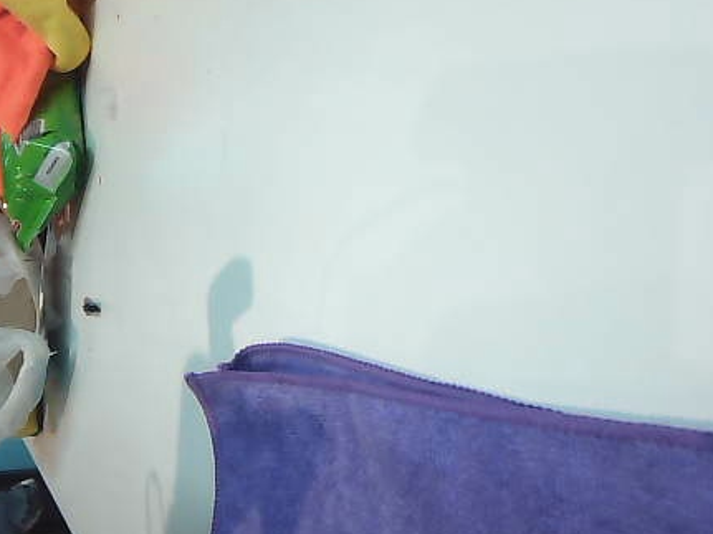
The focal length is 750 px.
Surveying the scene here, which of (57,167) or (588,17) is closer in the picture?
(588,17)

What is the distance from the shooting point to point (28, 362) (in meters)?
0.71

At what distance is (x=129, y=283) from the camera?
56.8cm

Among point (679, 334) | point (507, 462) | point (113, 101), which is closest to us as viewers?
point (679, 334)

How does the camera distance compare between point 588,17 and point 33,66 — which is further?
point 33,66

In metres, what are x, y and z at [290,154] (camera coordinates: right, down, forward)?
(-0.030, -0.051, 0.344)

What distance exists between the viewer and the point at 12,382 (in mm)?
744

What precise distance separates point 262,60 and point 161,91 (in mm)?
166

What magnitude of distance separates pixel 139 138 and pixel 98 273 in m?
0.15

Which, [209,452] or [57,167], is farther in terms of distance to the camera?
[57,167]

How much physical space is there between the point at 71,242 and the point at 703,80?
2.266 ft

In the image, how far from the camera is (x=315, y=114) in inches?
12.79

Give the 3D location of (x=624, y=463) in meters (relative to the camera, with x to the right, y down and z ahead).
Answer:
(0.063, 0.047, 0.182)

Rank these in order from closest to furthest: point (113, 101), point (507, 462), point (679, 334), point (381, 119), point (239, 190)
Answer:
point (679, 334)
point (507, 462)
point (381, 119)
point (239, 190)
point (113, 101)

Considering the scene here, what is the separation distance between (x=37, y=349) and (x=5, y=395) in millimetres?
73

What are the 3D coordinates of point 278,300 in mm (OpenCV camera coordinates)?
(-36, 15, 347)

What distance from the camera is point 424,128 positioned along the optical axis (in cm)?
25.7

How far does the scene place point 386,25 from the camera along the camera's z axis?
0.921 ft

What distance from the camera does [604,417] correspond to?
7.44 inches

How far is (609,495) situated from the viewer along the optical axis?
0.604ft

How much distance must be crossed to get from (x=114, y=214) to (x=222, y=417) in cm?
32.6

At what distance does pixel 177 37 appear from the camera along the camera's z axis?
49.2 centimetres

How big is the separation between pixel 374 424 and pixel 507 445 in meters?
0.06
